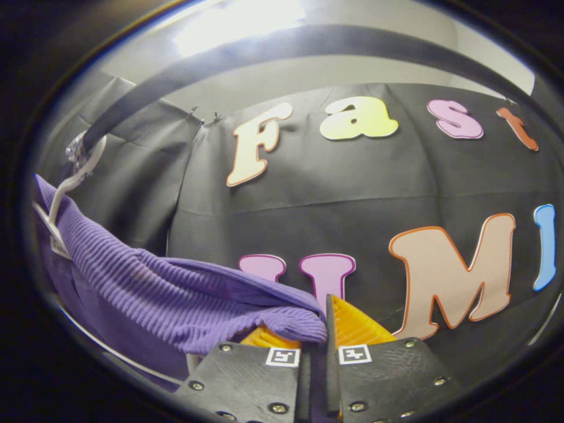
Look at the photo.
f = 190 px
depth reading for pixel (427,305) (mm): 247
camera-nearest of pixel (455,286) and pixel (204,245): pixel (455,286)
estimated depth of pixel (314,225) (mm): 434
